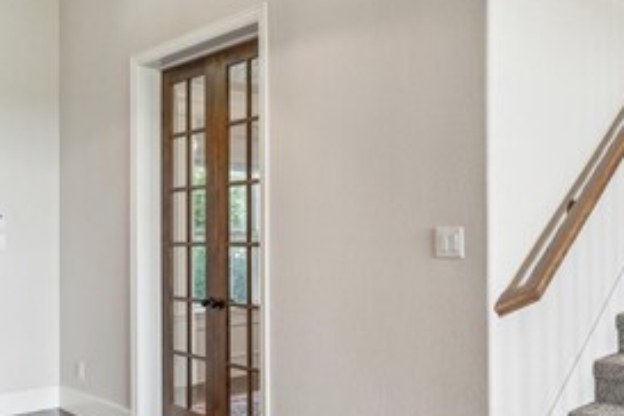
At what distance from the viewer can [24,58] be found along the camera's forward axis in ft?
16.4

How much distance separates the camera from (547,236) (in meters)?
2.79

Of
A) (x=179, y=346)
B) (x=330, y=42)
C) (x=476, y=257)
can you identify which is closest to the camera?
(x=476, y=257)

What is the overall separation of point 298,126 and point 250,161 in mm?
574

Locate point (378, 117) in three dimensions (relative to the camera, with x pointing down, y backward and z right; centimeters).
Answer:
(-36, -291, 26)

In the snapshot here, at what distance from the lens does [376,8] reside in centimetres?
293

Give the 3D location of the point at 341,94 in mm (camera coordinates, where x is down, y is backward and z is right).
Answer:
(-476, -3051, 122)

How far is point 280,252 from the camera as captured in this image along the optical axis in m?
3.33

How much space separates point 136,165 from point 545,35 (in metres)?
2.49

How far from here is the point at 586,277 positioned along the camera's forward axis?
3041 millimetres

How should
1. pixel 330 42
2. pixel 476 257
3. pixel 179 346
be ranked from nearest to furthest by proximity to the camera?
pixel 476 257 → pixel 330 42 → pixel 179 346

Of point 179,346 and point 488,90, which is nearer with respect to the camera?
point 488,90

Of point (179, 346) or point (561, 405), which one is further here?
point (179, 346)

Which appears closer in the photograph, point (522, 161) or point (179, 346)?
point (522, 161)

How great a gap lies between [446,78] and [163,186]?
222 cm

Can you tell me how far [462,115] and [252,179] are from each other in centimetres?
144

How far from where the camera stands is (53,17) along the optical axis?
5170mm

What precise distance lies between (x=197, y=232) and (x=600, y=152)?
217cm

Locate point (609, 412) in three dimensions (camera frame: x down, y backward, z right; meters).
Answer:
(0.81, -2.84, 1.17)

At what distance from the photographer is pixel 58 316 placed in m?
5.04

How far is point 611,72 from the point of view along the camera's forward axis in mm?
3305

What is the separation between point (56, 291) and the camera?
505 cm

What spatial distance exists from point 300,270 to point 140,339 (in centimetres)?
149
